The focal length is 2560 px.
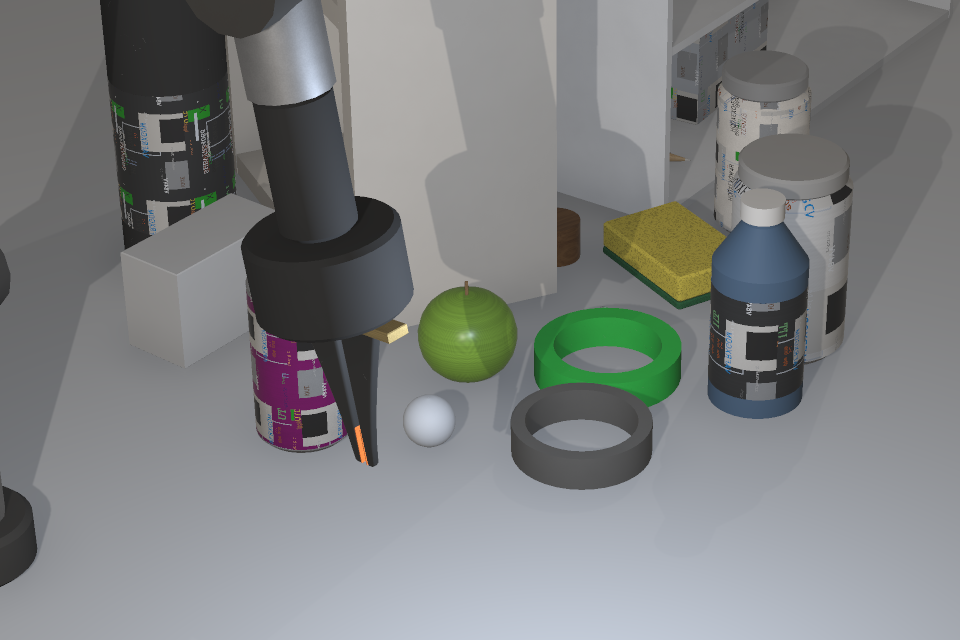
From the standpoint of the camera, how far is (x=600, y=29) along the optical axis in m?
1.95

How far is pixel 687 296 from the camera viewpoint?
1.88m

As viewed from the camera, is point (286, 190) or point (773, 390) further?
point (773, 390)

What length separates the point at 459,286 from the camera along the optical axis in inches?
73.48

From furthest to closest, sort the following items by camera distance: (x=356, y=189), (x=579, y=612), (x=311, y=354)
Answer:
1. (x=356, y=189)
2. (x=311, y=354)
3. (x=579, y=612)

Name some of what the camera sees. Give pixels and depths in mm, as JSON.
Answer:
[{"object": "box", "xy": [191, 282], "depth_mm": 1794}]

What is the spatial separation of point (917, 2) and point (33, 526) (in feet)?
3.54

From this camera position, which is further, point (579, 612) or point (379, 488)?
point (379, 488)

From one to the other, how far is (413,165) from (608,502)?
0.30m

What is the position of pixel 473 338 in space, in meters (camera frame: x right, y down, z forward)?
(-0.004, 0.013, 1.757)

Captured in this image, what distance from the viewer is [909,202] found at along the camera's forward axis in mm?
2018

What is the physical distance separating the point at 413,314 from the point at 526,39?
0.22 metres

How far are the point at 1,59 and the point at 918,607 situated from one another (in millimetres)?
1080

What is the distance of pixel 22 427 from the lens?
1756 millimetres

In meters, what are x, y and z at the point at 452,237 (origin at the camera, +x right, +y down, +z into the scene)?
(-0.020, -0.059, 1.844)

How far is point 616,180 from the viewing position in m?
2.00

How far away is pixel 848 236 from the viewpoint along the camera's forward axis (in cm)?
177.8

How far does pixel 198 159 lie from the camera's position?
1.88 metres
